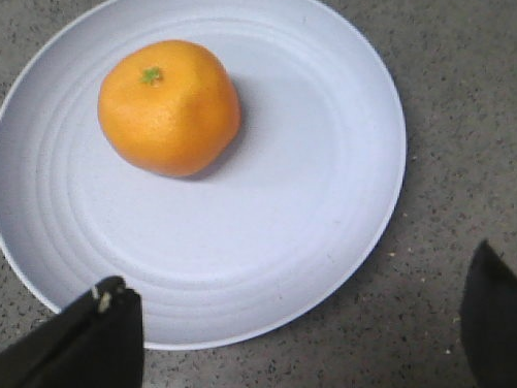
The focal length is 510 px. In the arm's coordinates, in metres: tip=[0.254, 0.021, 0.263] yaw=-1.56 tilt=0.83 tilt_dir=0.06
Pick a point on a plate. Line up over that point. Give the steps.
Plate: at (230, 249)
Going straight down, the gripper lands at: (317, 375)
Error right in the image ≈ -0.045 m
Error up in the image ≈ 0.063 m
Image right, in the arm's axes = (cos(yaw), sin(yaw)) = (cos(-1.56), sin(-1.56)) = (0.011, -1.000)
Image up, in the arm's axes = (-sin(yaw), cos(yaw)) = (1.000, 0.011)
Move = error right × image right + error up × image up = -0.045 × (0.011, -1.000) + 0.063 × (1.000, 0.011) = (0.063, 0.046) m
Target = tip + move = (0.254, 0.021) + (0.063, 0.046) = (0.317, 0.067) m
Length of the move = √(0.063² + 0.046²) = 0.078 m
Lined up to begin with (within 0.02 m)? 0.078 ≥ 0.02, so no
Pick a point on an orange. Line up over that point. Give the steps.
Orange: at (168, 98)
Going straight down, the gripper lands at: (317, 375)
Error right in the image ≈ -0.067 m
Error up in the image ≈ 0.121 m
Image right, in the arm's axes = (cos(yaw), sin(yaw)) = (cos(-1.56), sin(-1.56)) = (0.011, -1.000)
Image up, in the arm's axes = (-sin(yaw), cos(yaw)) = (1.000, 0.011)
Move = error right × image right + error up × image up = -0.067 × (0.011, -1.000) + 0.121 × (1.000, 0.011) = (0.120, 0.068) m
Target = tip + move = (0.254, 0.021) + (0.120, 0.068) = (0.374, 0.089) m
Length of the move = √(0.120² + 0.068²) = 0.138 m
Lined up to begin with (within 0.02 m)? 0.138 ≥ 0.02, so no
